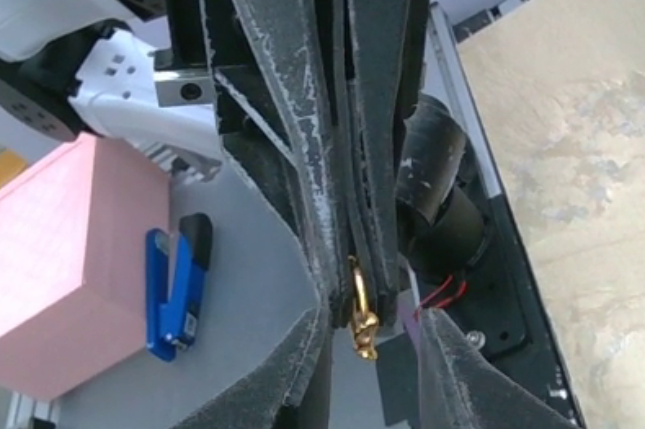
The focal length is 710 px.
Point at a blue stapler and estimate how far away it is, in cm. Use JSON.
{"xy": [172, 294], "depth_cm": 65.6}
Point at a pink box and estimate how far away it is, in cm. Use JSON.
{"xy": [53, 325], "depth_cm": 63.1}
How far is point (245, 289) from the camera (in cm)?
64.6
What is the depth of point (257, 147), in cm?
19.5
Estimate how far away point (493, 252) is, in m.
0.510
